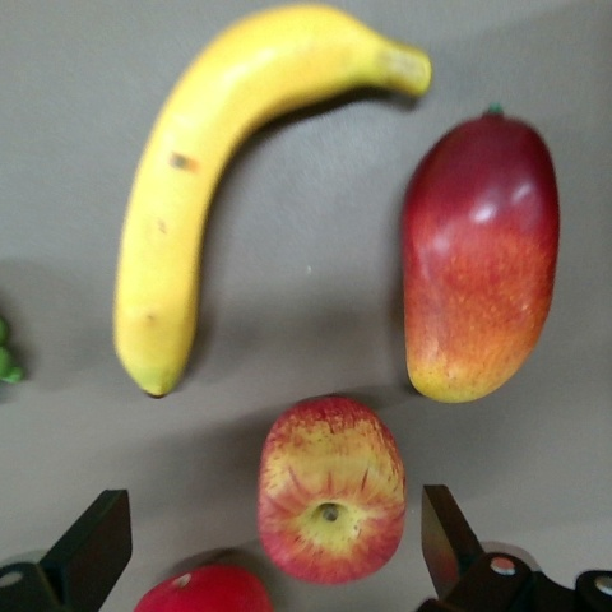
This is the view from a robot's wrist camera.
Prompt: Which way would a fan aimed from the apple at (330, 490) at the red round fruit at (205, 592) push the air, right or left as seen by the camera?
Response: left

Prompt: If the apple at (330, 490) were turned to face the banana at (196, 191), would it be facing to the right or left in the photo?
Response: left

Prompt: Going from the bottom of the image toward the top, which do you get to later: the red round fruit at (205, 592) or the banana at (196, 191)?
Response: the banana

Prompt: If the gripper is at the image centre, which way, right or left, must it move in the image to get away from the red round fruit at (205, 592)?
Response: right

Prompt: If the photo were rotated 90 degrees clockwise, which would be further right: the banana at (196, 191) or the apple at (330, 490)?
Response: the banana

